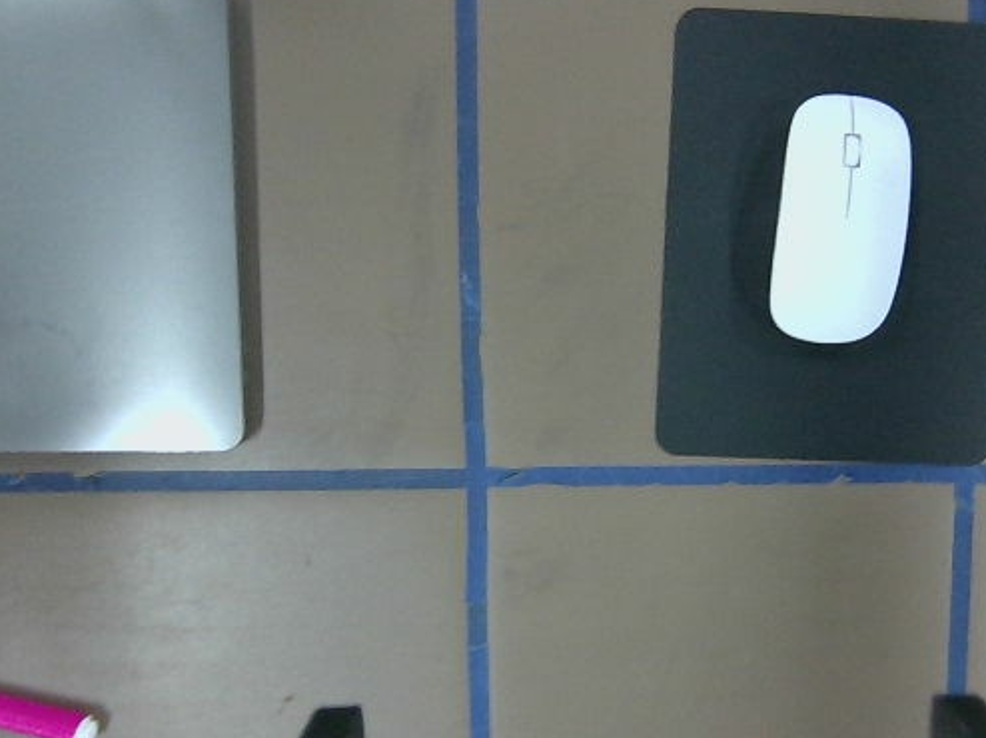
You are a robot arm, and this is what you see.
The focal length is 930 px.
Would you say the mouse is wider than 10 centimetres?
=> no
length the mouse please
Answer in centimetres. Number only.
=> 11.3
